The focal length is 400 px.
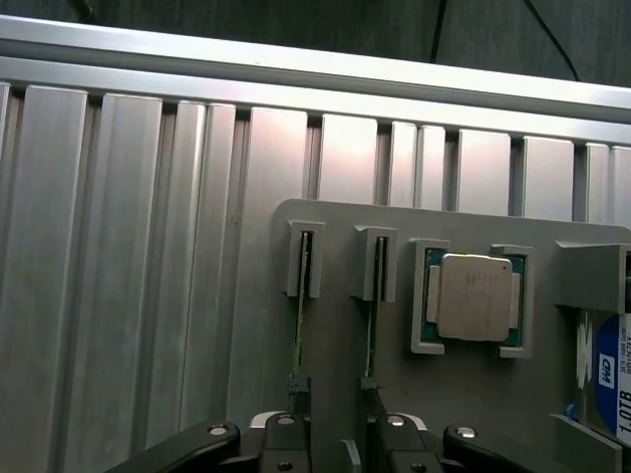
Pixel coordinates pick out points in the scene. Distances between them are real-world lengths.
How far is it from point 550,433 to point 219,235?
0.210 meters

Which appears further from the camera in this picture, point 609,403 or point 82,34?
point 82,34

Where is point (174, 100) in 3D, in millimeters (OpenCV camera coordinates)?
(-77, -74, 215)

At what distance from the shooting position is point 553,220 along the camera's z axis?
223 mm

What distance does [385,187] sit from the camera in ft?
0.735

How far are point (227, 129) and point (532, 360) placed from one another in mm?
209

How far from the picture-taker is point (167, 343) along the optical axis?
0.204 m

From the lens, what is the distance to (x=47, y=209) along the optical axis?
203mm

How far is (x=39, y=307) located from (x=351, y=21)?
115.3cm

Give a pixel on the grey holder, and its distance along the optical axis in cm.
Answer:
(464, 396), 21.0 cm

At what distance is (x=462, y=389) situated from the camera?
0.210 meters

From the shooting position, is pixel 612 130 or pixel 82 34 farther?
pixel 612 130

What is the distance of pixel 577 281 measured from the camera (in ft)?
0.676

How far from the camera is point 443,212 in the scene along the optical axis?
0.217 metres

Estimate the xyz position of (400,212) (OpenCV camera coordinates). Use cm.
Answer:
(4.6, -1.3, 21.5)

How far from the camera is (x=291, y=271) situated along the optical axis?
0.185 m

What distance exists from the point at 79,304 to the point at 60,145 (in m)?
0.085

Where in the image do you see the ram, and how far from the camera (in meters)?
[372,306], 0.189 meters

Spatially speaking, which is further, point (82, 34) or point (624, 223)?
point (624, 223)
